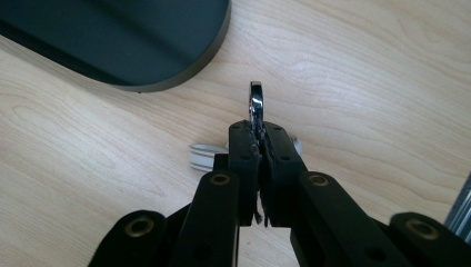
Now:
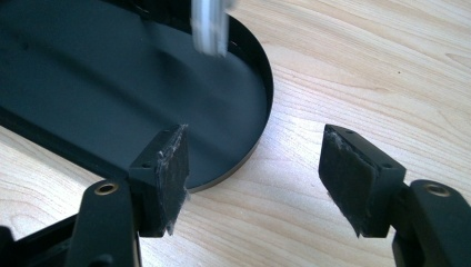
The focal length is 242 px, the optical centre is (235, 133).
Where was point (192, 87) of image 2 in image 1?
out of view
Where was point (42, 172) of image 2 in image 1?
[29, 71]
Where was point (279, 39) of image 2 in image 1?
out of view
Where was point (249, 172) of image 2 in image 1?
[210, 74]
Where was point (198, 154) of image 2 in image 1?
[165, 56]
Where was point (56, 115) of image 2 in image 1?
[29, 16]
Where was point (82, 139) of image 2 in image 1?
[59, 41]
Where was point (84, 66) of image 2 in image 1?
out of view
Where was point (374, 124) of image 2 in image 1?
[332, 31]
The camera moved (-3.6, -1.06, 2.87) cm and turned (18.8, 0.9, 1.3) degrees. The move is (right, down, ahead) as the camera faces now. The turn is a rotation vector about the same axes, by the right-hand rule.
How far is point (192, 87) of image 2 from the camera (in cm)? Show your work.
In image 1: out of view, so can't triangulate
Depth by eye ≈ 20.8 cm
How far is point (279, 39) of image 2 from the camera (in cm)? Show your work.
In image 1: out of view, so can't triangulate
Depth by eye ≈ 22.8 cm
